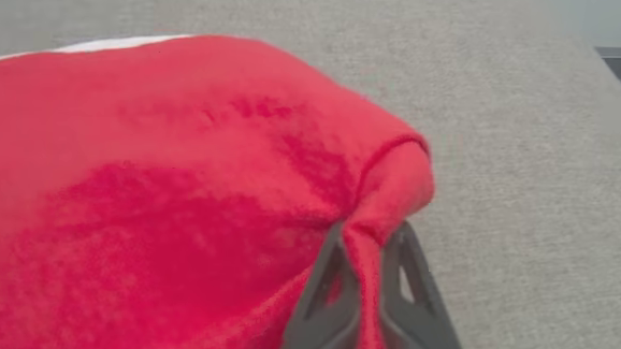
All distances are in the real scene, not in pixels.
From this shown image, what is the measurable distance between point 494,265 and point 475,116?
7.5 cm

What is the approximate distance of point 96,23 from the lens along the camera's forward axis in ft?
0.789

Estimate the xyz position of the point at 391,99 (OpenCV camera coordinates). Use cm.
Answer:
(3.4, -3.1, 21.9)

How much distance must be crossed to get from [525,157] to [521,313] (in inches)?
2.83

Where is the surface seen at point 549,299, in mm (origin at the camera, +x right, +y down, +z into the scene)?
(76, 40, 161)

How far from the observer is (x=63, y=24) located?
9.34 inches

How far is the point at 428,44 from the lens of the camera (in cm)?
25.1

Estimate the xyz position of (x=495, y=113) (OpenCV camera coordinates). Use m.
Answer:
(0.079, -0.026, 0.220)

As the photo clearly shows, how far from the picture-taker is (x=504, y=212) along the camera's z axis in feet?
0.600

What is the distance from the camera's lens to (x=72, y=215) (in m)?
0.136

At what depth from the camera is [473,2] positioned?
28.7cm

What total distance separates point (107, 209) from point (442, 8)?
0.686ft

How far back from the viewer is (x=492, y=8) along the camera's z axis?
28.8 cm

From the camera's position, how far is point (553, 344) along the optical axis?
15.1 centimetres

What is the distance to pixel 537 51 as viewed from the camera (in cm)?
26.2
